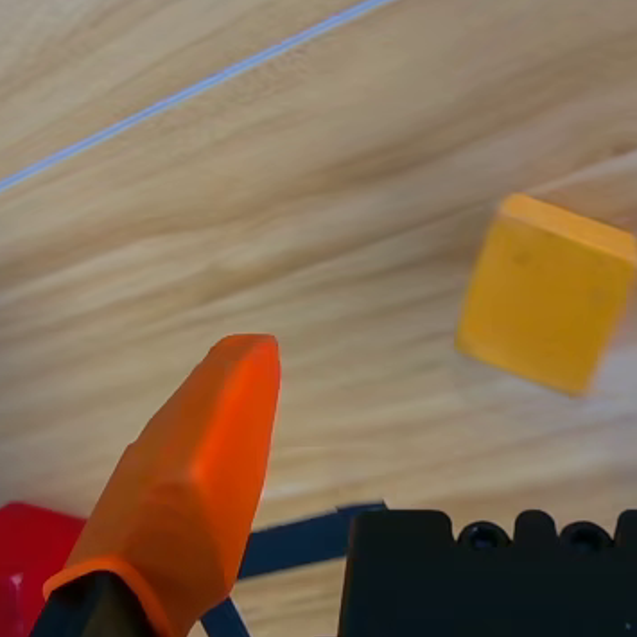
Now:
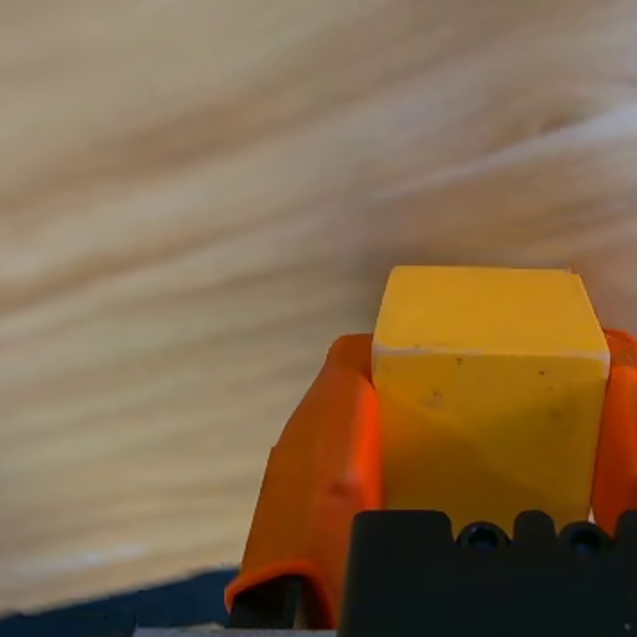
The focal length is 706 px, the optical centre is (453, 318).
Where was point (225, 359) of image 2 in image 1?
[381, 327]
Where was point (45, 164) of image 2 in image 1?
[274, 186]
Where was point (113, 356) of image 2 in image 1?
[302, 325]
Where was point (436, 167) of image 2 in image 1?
[538, 183]
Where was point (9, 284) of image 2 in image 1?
[236, 272]
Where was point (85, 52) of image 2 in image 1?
[310, 112]
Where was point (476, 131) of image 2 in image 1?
[566, 157]
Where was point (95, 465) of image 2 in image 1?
[277, 414]
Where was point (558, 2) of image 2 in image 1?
[620, 71]
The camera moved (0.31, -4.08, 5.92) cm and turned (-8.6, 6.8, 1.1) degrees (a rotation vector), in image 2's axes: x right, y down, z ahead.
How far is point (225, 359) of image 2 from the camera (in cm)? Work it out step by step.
Same point in image 1: (381, 327)
Lens distortion: small
Without the rotation = (381, 327) rotated by (8.6, -6.8, -1.1) degrees = (293, 222)
Disparity in y = 222 - 359 = -137 px
Pixels from centre = 222 - 318 = -96 px
Depth = (focal length * move down - pixels from centre * move ahead) / disparity = (706 * (-4.08) - (-96) * 5.92) / (-137) = (-2880.48 - (-568.32)) / (-137) = -2312.16 / (-137) = 16.9 cm
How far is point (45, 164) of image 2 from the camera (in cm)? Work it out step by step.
Same point in image 1: (274, 186)
Lens distortion: small
Without the rotation = (274, 186) rotated by (8.6, -6.8, -1.1) degrees = (168, 69)
Disparity in x = 168 - 45 = 123 px
Pixels from centre = 168 - 453 = -285 px
Depth = (focal length * move right - pixels from centre * move ahead) / disparity = (706 * 0.31 - (-285) * 5.92) / 123 = (218.86 - (-1687.2)) / 123 = 1906.06 / 123 = 15.5 cm
